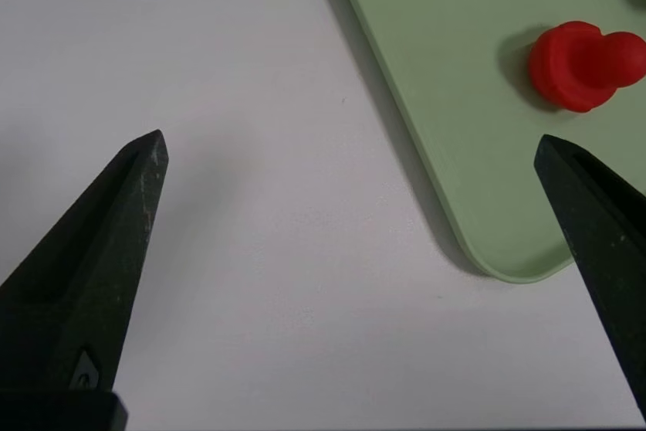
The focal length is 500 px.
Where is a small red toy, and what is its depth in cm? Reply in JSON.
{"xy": [586, 65], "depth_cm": 23.9}
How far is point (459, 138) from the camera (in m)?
0.250
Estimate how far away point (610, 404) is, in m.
0.254
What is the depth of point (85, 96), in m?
0.217
